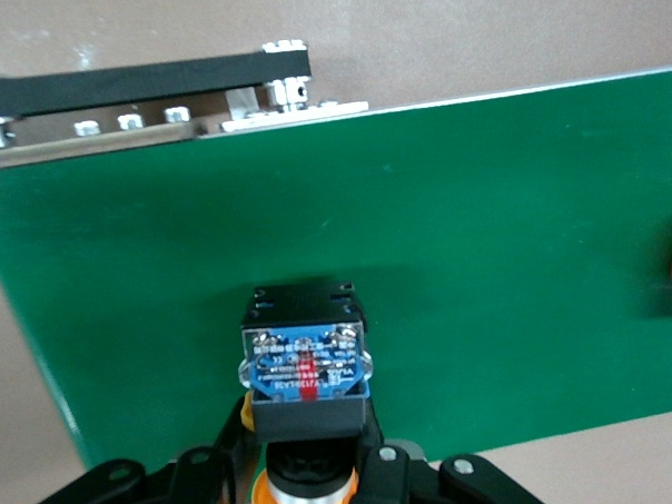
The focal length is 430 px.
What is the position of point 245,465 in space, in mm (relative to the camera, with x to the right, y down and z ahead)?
(-29, 69, 137)

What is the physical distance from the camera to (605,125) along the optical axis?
0.149m

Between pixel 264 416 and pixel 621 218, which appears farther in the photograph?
pixel 621 218

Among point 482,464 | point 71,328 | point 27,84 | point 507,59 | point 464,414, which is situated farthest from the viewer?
point 507,59

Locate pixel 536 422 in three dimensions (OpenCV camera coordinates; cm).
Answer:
(8.7, 7.4, 18.5)

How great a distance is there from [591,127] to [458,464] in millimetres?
119

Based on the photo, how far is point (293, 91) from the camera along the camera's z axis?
16.5 cm

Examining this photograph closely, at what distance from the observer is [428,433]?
0.181m

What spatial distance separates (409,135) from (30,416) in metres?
0.252

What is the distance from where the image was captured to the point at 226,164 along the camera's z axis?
0.138 metres

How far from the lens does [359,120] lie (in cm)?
13.9

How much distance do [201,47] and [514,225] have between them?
0.493 feet

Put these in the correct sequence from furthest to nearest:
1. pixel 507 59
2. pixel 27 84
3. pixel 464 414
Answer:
pixel 507 59 → pixel 464 414 → pixel 27 84

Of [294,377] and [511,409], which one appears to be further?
[511,409]

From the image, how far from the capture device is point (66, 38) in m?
0.180

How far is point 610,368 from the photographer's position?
0.592 feet

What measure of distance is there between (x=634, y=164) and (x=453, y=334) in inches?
3.52

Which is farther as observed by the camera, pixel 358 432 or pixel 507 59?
pixel 507 59

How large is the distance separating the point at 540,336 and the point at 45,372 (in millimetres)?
191

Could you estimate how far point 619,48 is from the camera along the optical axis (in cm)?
21.2

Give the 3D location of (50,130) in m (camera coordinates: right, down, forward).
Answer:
(-0.099, -0.042, 0.148)

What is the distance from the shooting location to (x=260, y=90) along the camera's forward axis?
184 millimetres

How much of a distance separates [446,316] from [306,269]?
0.057 m
